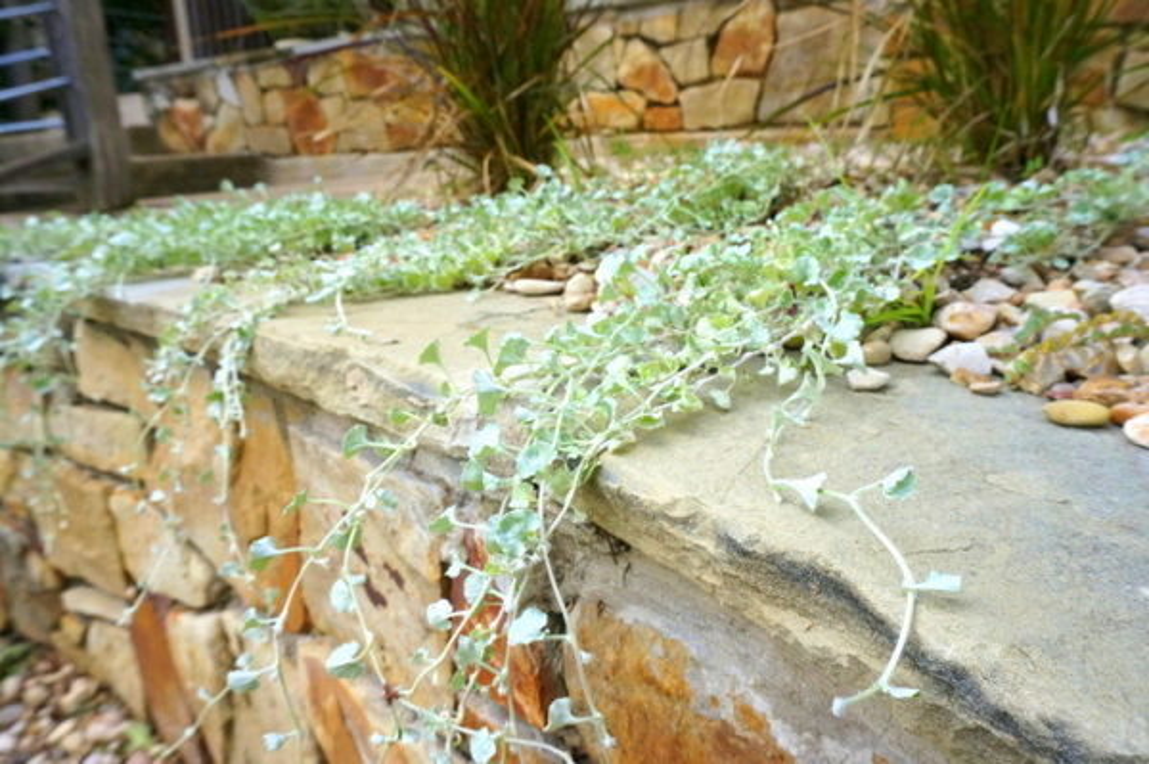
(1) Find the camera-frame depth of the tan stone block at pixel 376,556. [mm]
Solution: 792
